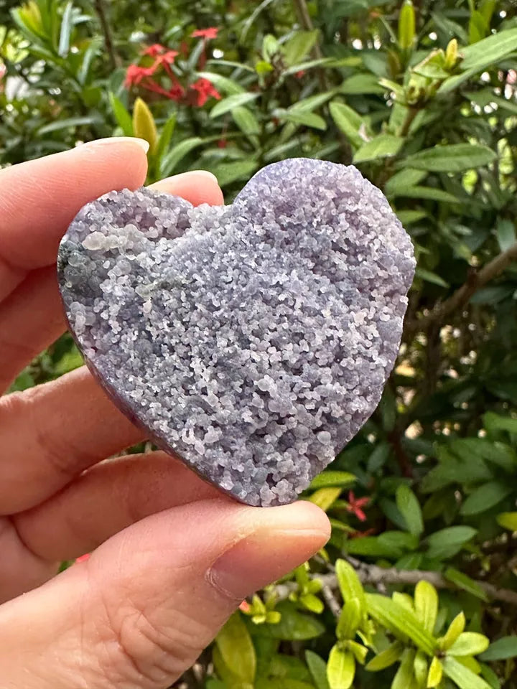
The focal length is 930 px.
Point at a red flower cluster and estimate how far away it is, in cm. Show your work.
Position in the image: (166, 65)
Opposite edges: (126, 73), (210, 82)
Size in the image = √((210 - 126)² + (82 - 73)²) = 84 px
Actual size ≈ 4.6 cm
Distance from the camera = focal length × actual size / size in the image = 930 × 4.6 / 84 = 50.9 cm
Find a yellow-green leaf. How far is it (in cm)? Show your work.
Position in the image: (238, 649)
Opposite edges: (229, 619), (246, 681)
Size in the image = √((246 - 229)² + (681 - 619)²) = 64 px
Actual size ≈ 3.0 cm
Distance from the camera = focal length × actual size / size in the image = 930 × 3.0 / 64 = 43.6 cm
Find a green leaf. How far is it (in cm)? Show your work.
Position in the image: (451, 158)
Opposite edges: (399, 163), (496, 154)
Size in the image = √((496 - 399)² + (163 - 154)²) = 97 px
Actual size ≈ 4.5 cm
Distance from the camera = focal length × actual size / size in the image = 930 × 4.5 / 97 = 43.1 cm
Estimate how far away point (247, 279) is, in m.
0.342
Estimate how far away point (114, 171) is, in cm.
35.8
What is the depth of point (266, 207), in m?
0.350
